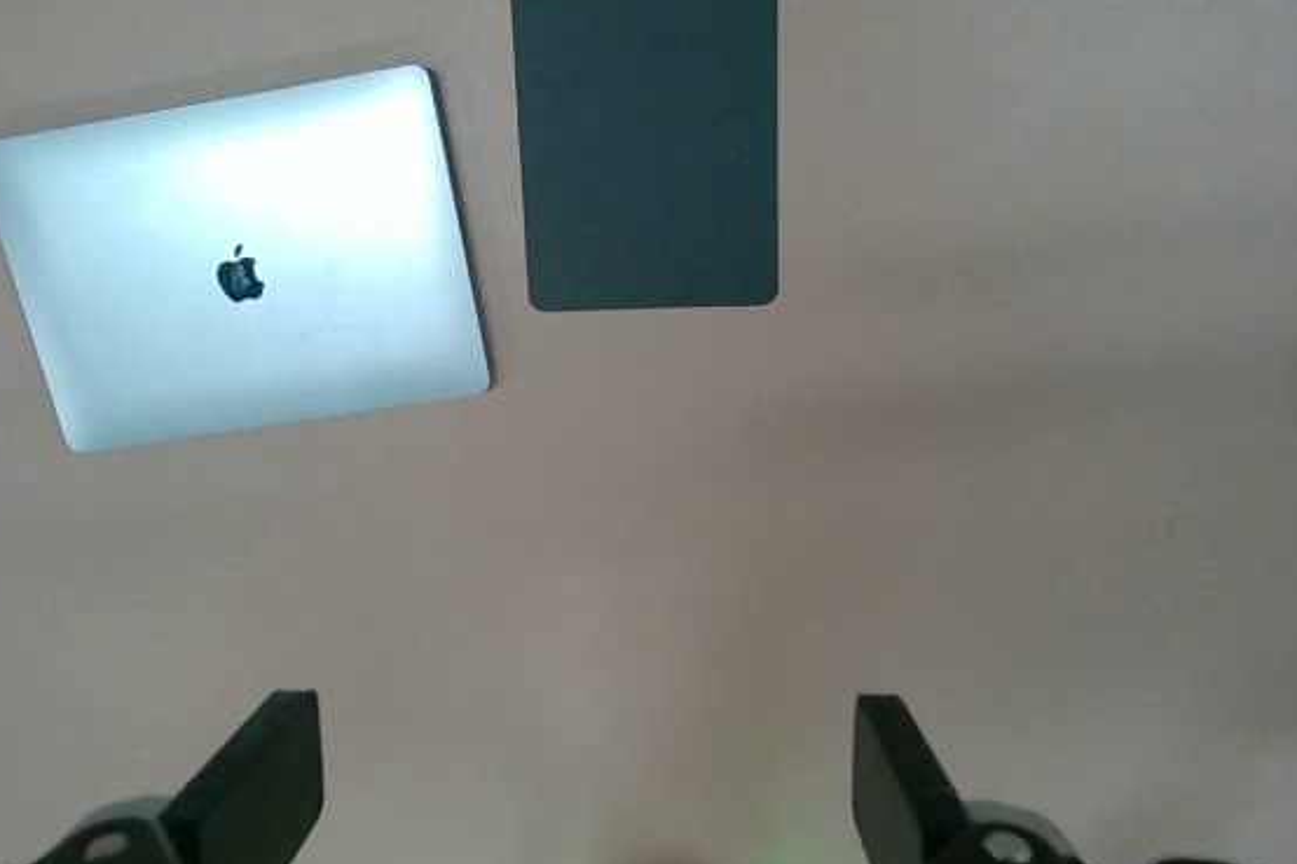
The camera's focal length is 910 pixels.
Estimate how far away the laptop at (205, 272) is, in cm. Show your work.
True size ≈ 30.3 cm
Edges: (24, 305), (458, 227)
Size in pixels = √((458 − 24)² + (305 − 227)²) = 441 px
Distance from the camera = focal length × true size / size in pixels = 910 × 30.3 / 441 = 62.5 cm
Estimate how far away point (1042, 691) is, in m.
0.661
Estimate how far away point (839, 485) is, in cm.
62.8
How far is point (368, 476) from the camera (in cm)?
63.6
